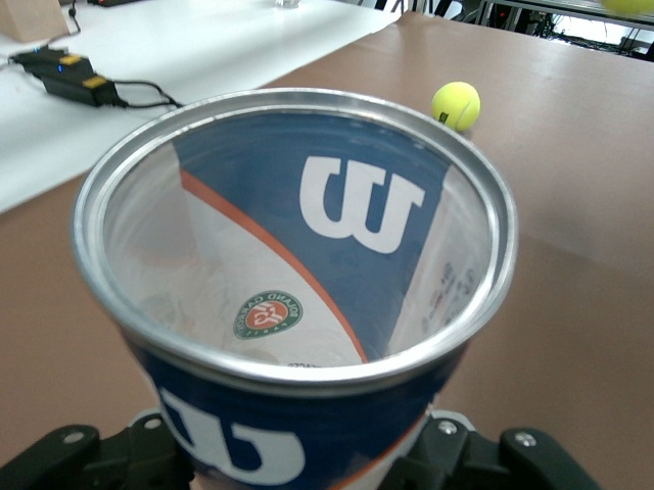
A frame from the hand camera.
If you stretched a string from the spot at pixel [321, 162] straight to the spot at pixel [276, 339], how long would it be, in centimetres? 7.1
Depth to the can at [296, 306], please. Give it in centimetres. 14.8
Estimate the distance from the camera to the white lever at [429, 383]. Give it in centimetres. no white lever in this image
